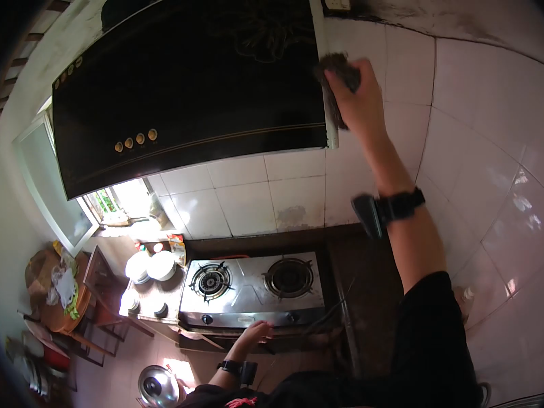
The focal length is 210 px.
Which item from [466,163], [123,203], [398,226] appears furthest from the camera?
[123,203]

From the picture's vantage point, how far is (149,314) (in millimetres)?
879

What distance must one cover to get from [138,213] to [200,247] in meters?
0.483

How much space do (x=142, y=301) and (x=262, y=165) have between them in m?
1.020

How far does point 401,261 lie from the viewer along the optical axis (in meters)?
0.266

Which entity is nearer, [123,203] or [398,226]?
[398,226]

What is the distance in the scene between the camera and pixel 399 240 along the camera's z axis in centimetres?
26.0

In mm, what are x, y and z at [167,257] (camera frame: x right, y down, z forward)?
(-623, 311, 1094)

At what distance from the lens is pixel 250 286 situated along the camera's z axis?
38.00 inches

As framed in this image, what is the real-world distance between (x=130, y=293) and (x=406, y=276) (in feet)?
4.648

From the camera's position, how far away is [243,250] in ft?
4.083

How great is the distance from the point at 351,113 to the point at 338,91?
38 millimetres

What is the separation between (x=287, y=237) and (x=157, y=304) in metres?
0.834

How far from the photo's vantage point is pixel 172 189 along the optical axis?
0.951m

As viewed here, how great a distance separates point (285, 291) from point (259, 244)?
352 mm

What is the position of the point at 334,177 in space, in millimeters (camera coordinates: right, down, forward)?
(275, -119, 888)

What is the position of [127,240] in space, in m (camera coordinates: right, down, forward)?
(-1.071, 0.256, 1.260)

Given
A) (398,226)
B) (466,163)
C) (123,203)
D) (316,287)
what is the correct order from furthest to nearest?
(123,203) → (316,287) → (466,163) → (398,226)

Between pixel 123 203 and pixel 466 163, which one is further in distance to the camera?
pixel 123 203

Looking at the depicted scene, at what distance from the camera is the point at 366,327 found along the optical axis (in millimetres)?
709

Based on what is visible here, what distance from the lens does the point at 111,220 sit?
1.297 m

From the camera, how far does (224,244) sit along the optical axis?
119.9cm

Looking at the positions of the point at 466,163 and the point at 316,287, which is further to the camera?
the point at 316,287
